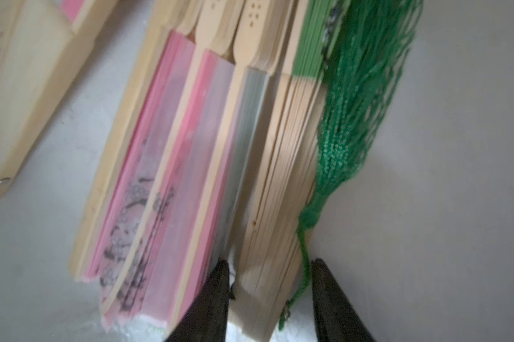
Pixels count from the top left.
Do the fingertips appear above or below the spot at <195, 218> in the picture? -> below
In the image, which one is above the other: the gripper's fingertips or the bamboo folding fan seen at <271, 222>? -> the bamboo folding fan seen at <271, 222>
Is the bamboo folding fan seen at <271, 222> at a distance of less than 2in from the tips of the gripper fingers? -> yes
